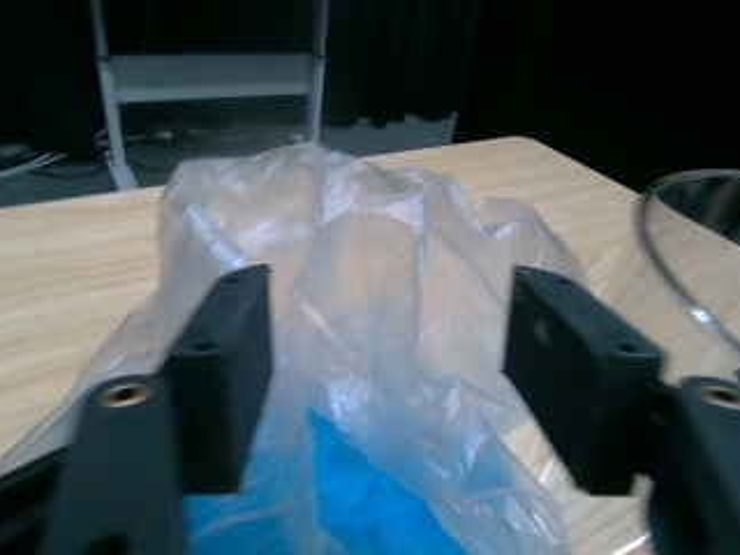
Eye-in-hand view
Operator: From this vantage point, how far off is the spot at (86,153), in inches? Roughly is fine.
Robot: That's 69in.
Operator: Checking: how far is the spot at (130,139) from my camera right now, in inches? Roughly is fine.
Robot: Somewhere near 76in.
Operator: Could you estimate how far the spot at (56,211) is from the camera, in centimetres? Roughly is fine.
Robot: Estimated at 38cm.
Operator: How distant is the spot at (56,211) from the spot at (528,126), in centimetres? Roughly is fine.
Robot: I'd say 132cm.
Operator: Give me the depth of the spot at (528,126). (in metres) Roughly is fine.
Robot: About 1.44m.
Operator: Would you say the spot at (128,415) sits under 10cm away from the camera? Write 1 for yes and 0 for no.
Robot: 1
